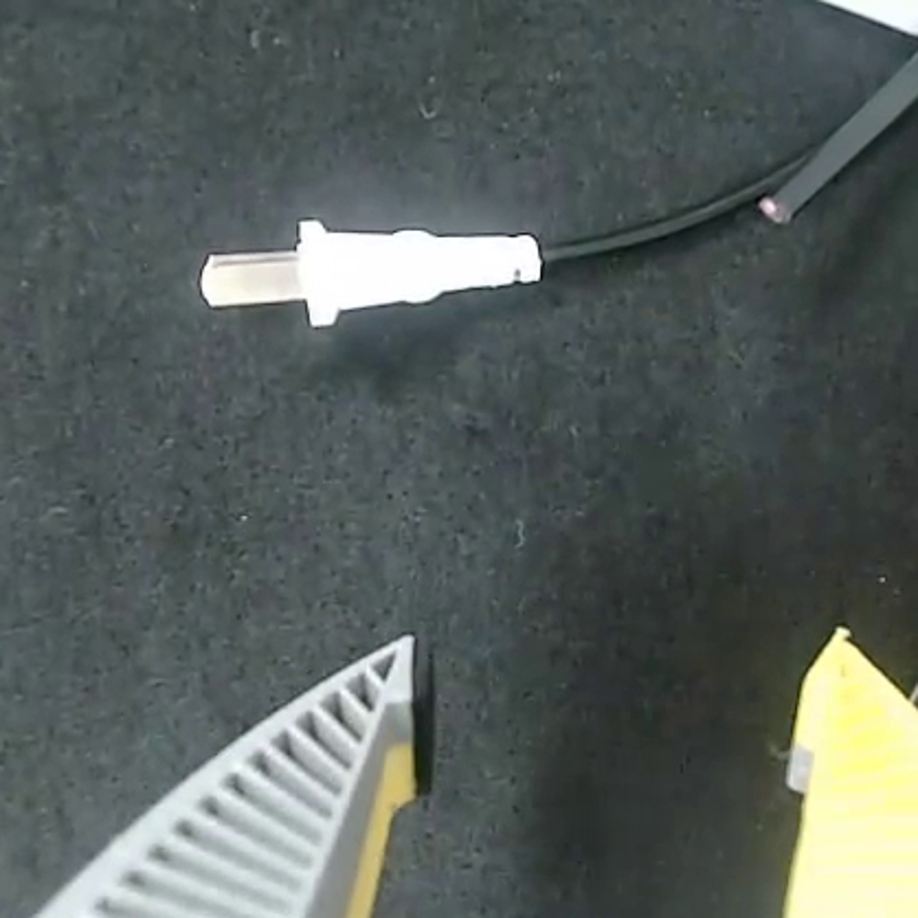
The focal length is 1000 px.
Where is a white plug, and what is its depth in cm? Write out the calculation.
Position in the image: (339, 273)
Edge pixels: (206, 265), (499, 286)
Apparent size = √((499 - 206)² + (286 - 265)²) = 294 px
Physical size ≈ 4.7 cm
Depth = focal length × physical size / apparent size = 1000 × 4.7 / 294 = 16.0 cm
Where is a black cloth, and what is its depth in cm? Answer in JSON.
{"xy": [106, 510], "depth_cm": 16.9}
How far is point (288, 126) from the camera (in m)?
0.175
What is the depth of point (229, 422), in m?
0.170
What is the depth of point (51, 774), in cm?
16.5
